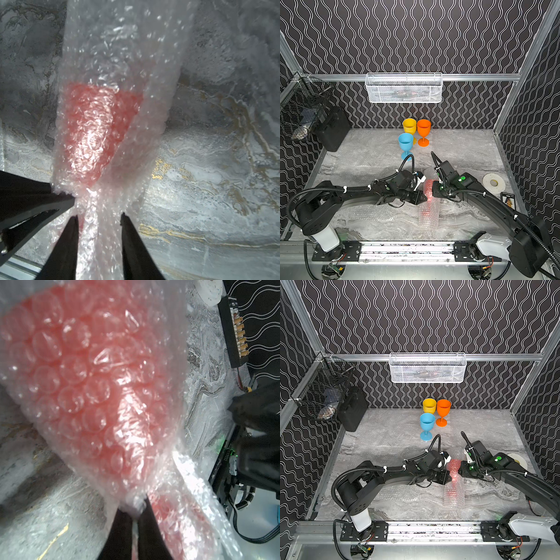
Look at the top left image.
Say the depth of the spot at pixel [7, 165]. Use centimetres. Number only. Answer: 21.7
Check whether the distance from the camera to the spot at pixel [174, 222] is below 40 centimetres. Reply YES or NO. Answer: YES
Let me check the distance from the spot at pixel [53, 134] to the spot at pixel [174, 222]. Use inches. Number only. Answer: 7.6
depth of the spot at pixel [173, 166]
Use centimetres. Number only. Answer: 19.9
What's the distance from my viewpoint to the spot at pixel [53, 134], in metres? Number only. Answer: 0.204
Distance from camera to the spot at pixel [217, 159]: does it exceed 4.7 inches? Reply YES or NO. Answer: YES
